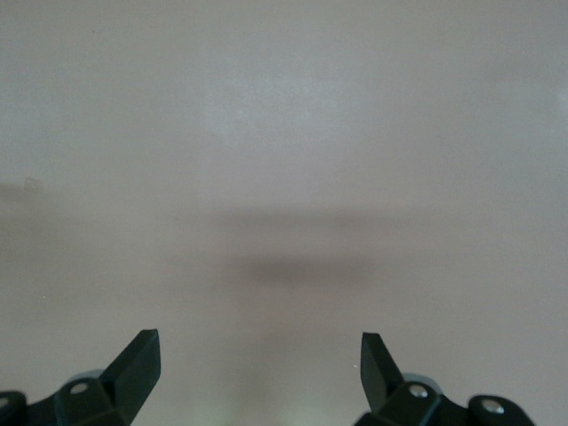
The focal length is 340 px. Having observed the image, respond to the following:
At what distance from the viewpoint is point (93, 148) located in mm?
542

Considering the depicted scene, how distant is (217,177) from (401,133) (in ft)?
0.977

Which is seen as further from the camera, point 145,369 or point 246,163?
point 246,163

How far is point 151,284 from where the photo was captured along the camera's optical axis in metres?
0.582

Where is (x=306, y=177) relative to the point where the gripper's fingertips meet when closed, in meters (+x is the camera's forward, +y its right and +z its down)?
(0.386, 0.043, -0.119)

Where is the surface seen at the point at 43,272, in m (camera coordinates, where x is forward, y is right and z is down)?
(0.579, -0.412, 0.098)

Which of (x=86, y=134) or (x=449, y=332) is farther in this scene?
(x=449, y=332)

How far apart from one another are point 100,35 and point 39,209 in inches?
11.54

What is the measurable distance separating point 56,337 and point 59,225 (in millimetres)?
204

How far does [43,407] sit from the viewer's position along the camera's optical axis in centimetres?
10.5

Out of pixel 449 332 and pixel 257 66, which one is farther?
pixel 449 332

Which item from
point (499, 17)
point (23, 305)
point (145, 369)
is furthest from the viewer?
point (23, 305)

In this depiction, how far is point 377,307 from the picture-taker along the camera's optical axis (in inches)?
23.15

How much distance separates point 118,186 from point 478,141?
57.9cm

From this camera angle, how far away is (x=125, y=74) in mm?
522

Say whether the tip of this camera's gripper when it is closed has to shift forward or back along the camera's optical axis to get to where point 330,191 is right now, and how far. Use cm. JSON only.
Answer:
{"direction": "forward", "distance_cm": 39.0}

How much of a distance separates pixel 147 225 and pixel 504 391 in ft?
2.279

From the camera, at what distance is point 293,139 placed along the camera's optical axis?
0.539 m

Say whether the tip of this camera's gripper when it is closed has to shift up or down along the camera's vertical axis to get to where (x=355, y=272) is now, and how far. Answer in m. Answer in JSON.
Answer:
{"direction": "down", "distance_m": 0.039}

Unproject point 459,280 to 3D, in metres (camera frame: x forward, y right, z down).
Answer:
(0.579, 0.293, 0.113)

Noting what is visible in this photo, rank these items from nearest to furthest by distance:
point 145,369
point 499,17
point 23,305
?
point 145,369 → point 499,17 → point 23,305

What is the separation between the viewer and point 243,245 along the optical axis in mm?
569

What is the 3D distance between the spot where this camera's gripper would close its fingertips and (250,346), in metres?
0.474

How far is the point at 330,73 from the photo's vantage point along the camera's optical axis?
521 millimetres

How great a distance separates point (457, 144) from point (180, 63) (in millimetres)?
447

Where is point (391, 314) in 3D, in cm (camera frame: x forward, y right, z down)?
(59.0, 18.2, 17.3)

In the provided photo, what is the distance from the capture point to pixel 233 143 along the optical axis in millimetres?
541
